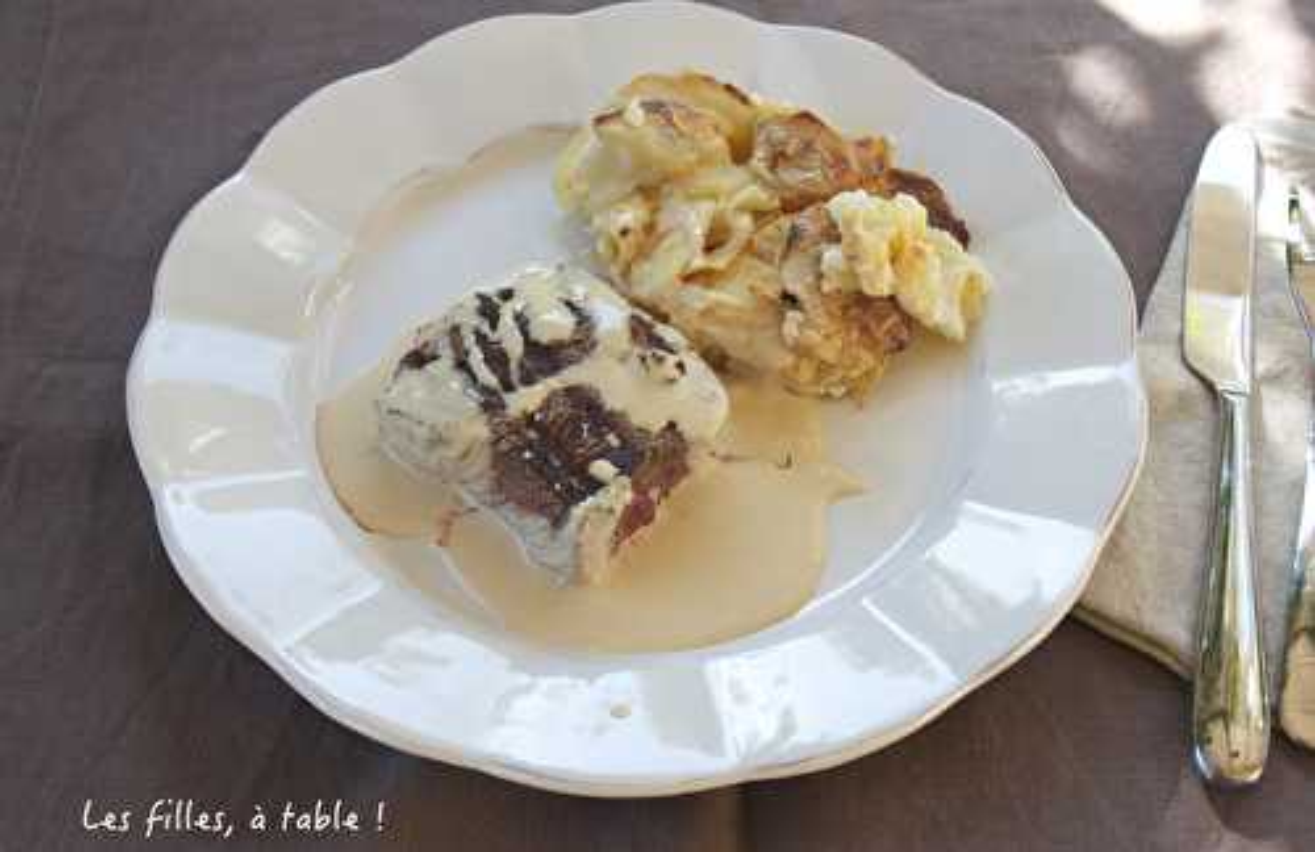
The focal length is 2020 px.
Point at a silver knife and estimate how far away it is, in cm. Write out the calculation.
Location: (1232, 527)
Opposite edges: (1226, 127), (1232, 784)
Apparent size = √((1232 - 1226)² + (784 - 127)²) = 657 px
Actual size ≈ 19.1 cm
Distance = focal length × actual size / apparent size = 2020 × 19.1 / 657 = 58.7 cm
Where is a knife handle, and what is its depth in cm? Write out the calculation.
Location: (1229, 624)
Opposite edges: (1229, 782), (1234, 393)
Apparent size = √((1234 - 1229)² + (782 - 393)²) = 389 px
Actual size ≈ 10.5 cm
Distance = focal length × actual size / apparent size = 2020 × 10.5 / 389 = 54.5 cm
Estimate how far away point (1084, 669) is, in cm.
55.9
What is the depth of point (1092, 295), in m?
0.626
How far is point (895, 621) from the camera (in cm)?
55.3
